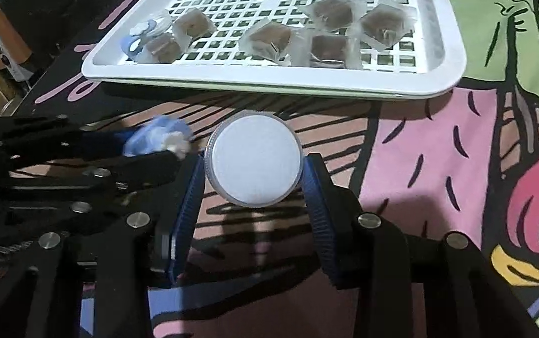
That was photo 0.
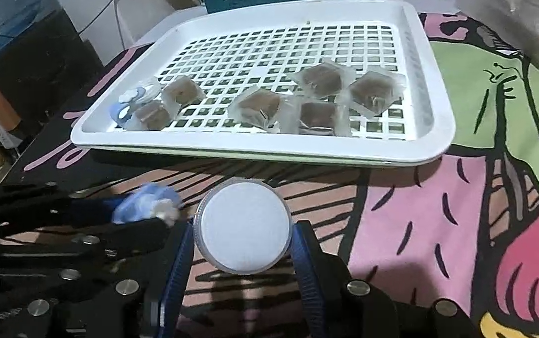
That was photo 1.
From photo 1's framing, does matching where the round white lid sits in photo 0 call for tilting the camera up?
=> no
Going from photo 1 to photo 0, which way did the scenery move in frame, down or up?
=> up
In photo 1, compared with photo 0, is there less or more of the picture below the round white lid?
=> less
